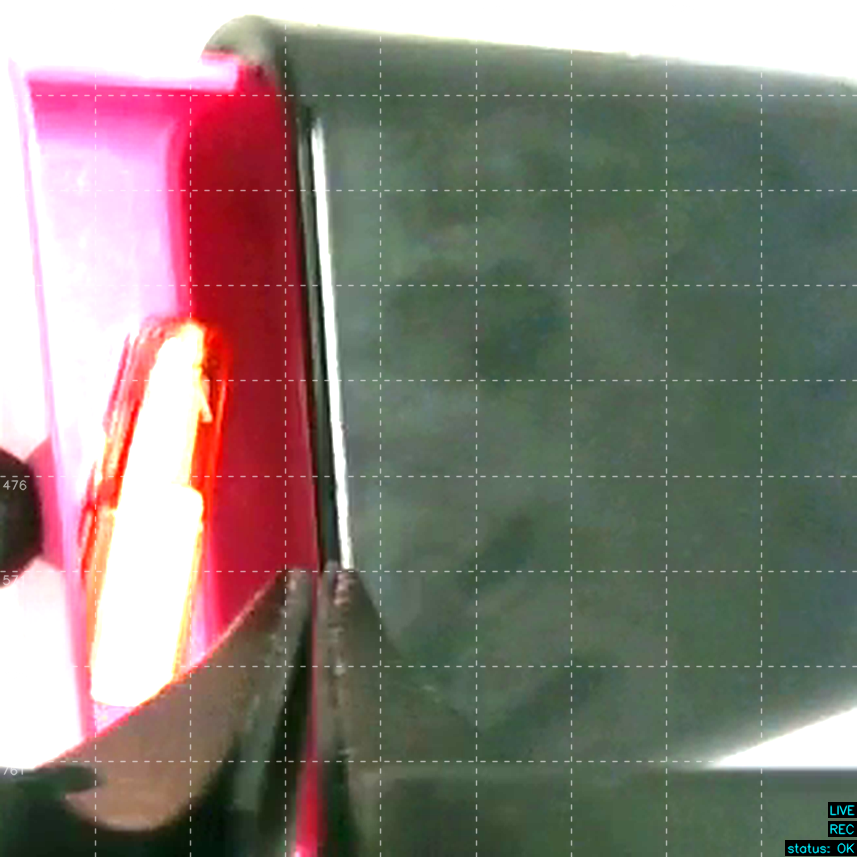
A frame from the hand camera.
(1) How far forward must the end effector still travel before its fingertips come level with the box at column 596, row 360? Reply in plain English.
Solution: The along-axis distance from the fingertips to the box at column 596, row 360 works out to 0.086 m.
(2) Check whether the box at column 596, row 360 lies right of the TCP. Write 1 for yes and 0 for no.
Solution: 1
